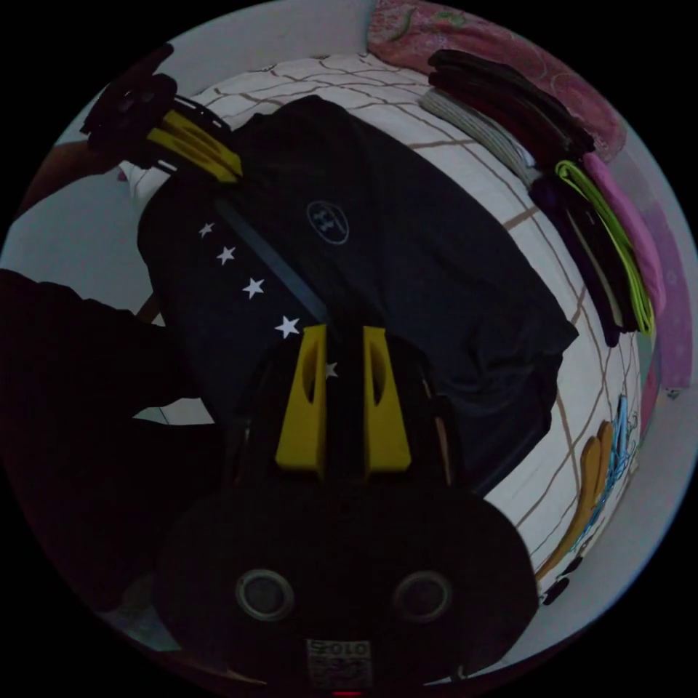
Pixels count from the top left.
**Checking: how far is the spot at pixel (x=172, y=282) from my camera right now (centimetres)?**
23.7

**How far does the spot at pixel (x=365, y=192) lie from the point of view of this shot (centimetres)?**
25.2

**Tell me the distance between the camera and the spot at pixel (x=217, y=262). (Unit: centimetres)**
23.1

**I want to know how far the spot at pixel (x=276, y=197) is from the spot at pixel (x=172, y=282). (Unit: centimetres)**
20.8

**Work out how far the spot at pixel (x=478, y=382) is from the camera's viewpoint. (Unit: centimetres)**
24.8

